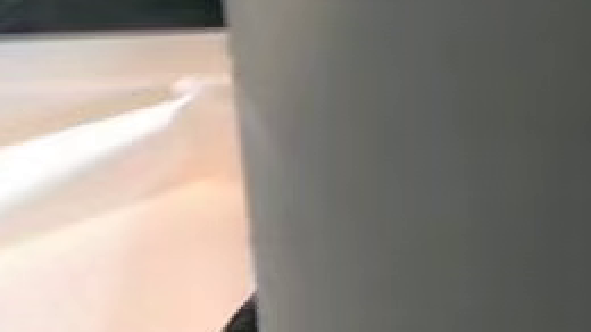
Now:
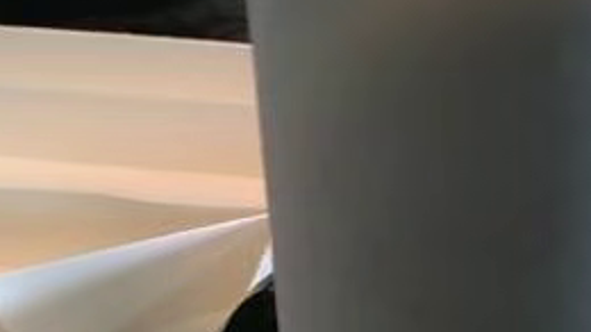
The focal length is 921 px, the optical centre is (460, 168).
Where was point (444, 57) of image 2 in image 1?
out of view
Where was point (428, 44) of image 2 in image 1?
out of view
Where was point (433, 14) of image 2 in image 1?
out of view
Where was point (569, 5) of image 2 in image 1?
out of view
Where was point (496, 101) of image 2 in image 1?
out of view
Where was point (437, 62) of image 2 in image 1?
out of view
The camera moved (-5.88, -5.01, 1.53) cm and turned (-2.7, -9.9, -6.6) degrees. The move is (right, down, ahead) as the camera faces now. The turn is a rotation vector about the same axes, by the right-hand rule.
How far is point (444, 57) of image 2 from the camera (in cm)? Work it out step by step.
In image 1: out of view, so can't triangulate
Depth: about 5.2 cm
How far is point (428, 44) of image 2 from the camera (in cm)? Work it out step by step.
In image 1: out of view, so can't triangulate
Depth: about 5.3 cm
